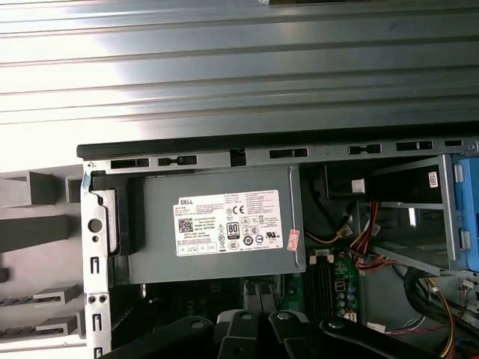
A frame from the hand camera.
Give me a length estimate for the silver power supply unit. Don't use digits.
four inches
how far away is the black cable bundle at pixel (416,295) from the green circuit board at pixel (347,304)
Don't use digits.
three inches
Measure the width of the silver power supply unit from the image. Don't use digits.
three inches
